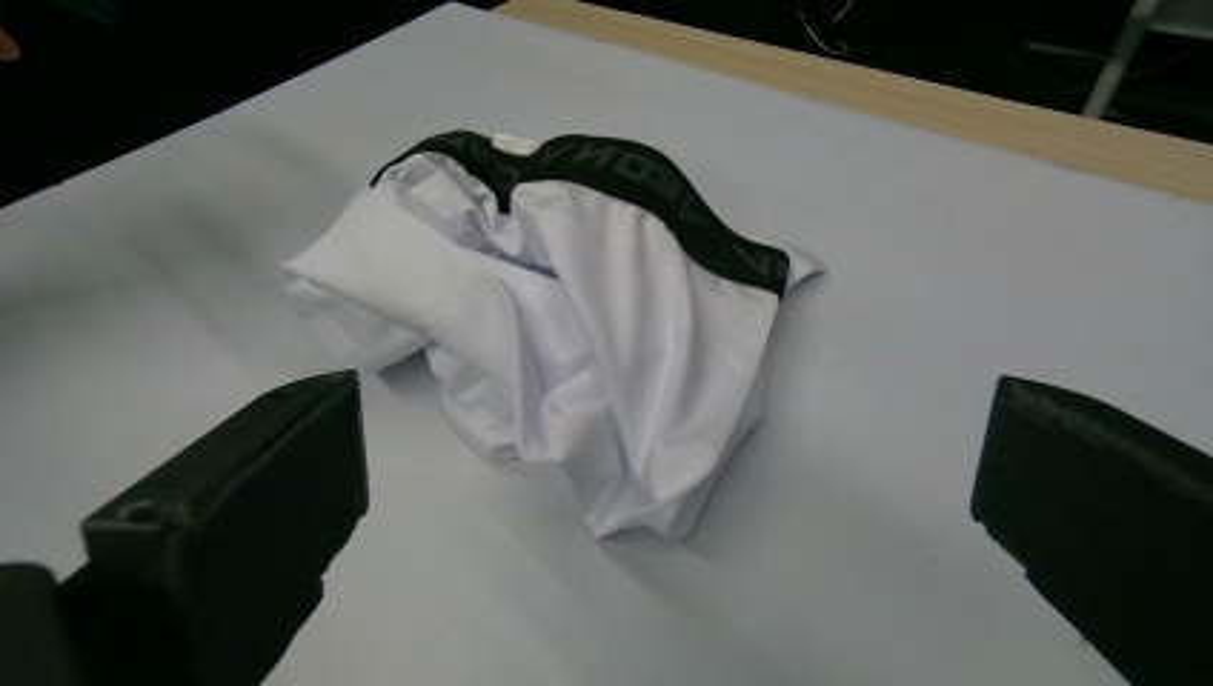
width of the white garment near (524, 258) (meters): 0.19
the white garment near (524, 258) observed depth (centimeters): 27
